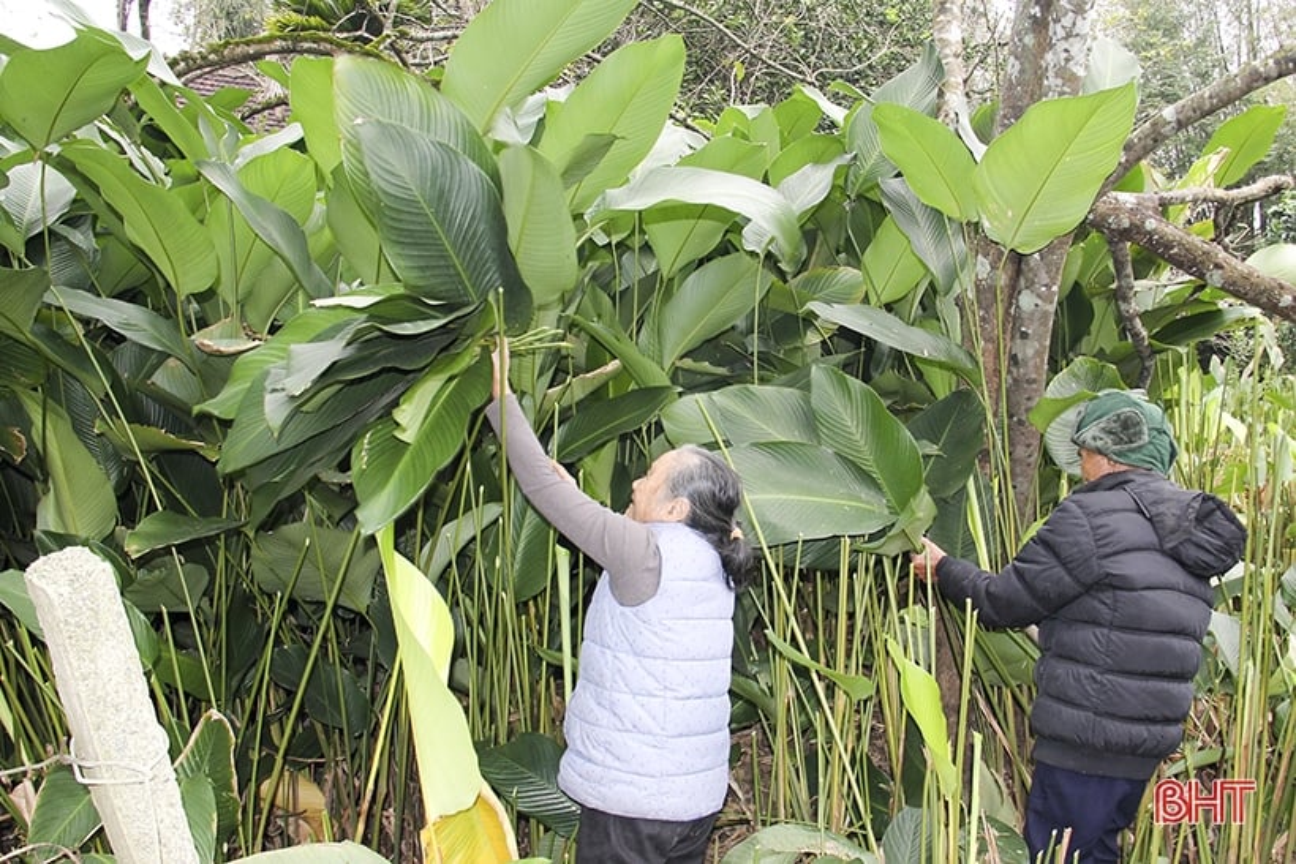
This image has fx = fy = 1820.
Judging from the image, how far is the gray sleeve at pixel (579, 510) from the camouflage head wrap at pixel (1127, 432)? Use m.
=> I get 1.15 m.
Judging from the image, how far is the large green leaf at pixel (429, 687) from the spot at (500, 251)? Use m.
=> I get 0.83 m.
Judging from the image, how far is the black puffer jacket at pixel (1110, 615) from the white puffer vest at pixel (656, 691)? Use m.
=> I get 0.94 m.
